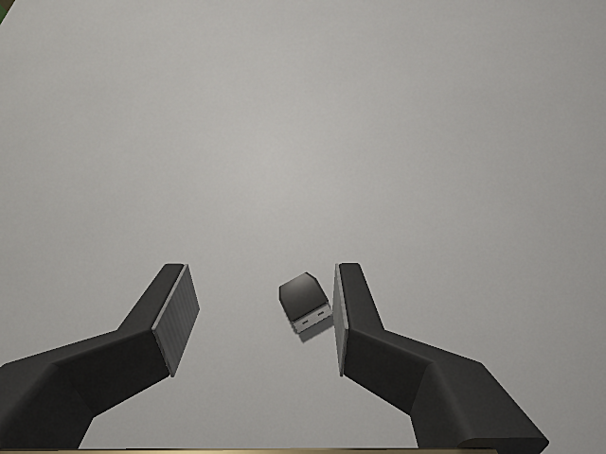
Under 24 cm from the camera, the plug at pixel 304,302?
yes
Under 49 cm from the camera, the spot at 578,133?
yes
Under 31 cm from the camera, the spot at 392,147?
yes
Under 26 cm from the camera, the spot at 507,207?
yes
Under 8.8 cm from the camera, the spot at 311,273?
no
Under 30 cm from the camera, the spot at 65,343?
yes
